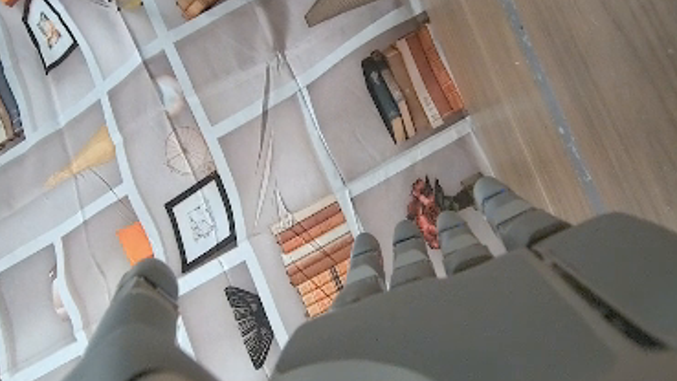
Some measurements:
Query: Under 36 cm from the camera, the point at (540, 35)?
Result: yes
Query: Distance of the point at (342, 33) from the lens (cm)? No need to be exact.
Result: That's 59 cm.
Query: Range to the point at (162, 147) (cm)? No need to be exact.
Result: Looks like 62 cm.
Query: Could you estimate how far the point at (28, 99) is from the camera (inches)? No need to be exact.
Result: It's 28 in away.
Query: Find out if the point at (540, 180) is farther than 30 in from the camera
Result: no
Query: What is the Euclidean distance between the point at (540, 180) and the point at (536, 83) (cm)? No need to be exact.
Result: My estimate is 10 cm.
